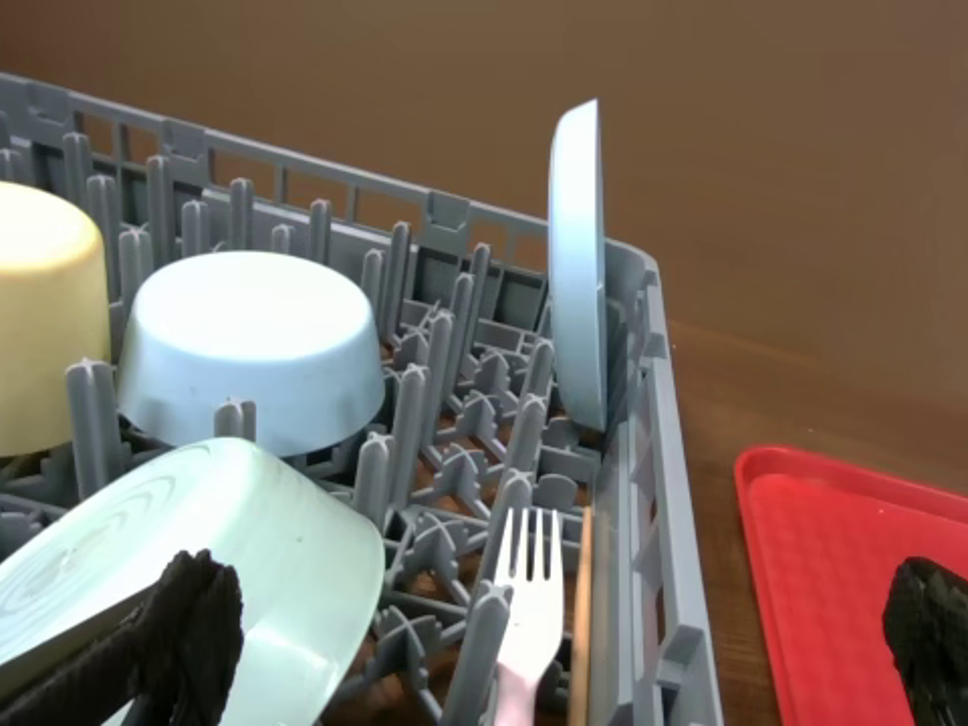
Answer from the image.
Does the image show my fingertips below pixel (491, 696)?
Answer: No.
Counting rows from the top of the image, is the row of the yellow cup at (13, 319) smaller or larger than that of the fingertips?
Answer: Smaller.
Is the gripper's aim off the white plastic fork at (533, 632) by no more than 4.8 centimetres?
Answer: No.
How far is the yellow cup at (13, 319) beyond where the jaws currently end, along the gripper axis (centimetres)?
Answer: 13
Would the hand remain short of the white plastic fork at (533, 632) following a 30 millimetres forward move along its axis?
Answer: Yes.
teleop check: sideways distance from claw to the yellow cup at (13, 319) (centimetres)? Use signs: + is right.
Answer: -19
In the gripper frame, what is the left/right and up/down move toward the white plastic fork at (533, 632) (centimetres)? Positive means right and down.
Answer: -1, 10
